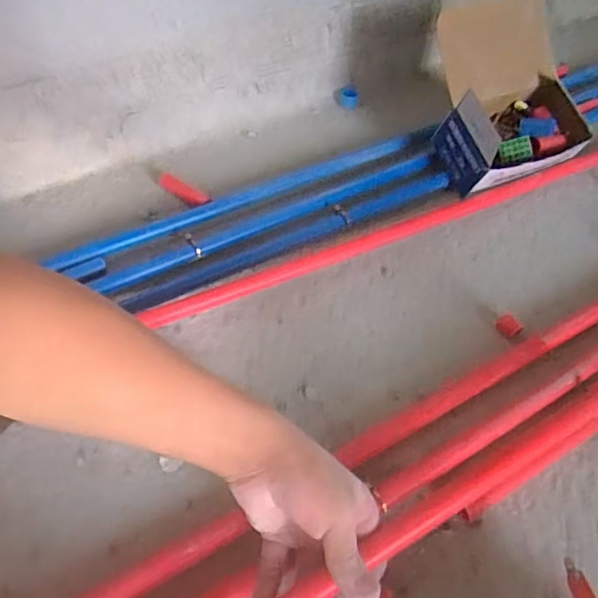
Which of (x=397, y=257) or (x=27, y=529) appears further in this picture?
(x=397, y=257)

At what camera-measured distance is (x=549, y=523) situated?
49.4 centimetres

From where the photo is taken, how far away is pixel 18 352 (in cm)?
33.7

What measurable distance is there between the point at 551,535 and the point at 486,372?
0.514 feet

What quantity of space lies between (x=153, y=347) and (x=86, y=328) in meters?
0.045

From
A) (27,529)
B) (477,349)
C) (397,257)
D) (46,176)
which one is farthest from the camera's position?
(46,176)

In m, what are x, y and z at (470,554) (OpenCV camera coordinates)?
(0.142, 0.212, 0.480)

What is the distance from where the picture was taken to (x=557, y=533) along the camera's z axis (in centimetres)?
48.8

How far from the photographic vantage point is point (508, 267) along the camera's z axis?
2.295 ft

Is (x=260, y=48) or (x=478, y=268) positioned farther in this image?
(x=260, y=48)

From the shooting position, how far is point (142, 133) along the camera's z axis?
0.782 m

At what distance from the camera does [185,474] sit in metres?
0.520

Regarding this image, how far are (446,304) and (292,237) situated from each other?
0.647ft

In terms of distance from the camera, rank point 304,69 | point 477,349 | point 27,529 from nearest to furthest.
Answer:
1. point 27,529
2. point 477,349
3. point 304,69

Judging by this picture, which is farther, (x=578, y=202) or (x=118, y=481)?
(x=578, y=202)

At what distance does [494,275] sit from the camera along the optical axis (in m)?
0.689

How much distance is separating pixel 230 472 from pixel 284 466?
41 millimetres

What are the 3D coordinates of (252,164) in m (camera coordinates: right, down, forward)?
(-0.069, -0.201, 0.871)

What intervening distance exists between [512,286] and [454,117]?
222 mm

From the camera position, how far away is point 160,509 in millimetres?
504

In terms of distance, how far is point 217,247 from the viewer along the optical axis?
67.8 cm

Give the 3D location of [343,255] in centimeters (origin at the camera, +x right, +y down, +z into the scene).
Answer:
(5.1, -5.0, 66.1)

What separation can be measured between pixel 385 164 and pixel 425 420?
1.286ft
